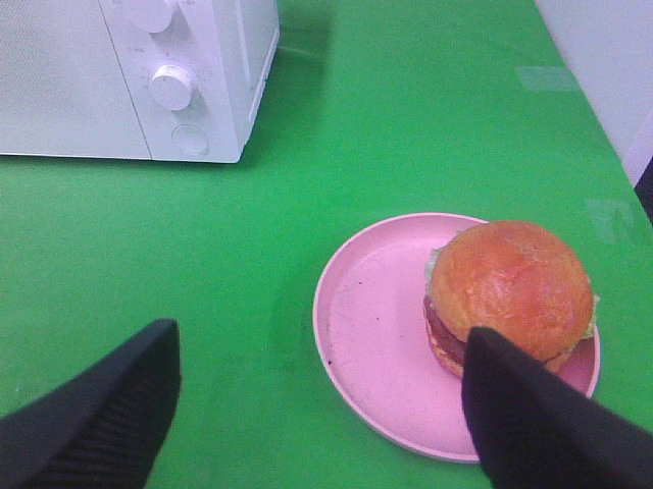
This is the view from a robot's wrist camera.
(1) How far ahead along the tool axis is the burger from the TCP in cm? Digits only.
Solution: 15.3
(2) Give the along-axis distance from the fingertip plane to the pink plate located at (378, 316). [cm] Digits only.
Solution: 24.8
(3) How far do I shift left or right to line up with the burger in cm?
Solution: 10.6 to the right
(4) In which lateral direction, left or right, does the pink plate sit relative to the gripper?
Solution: right
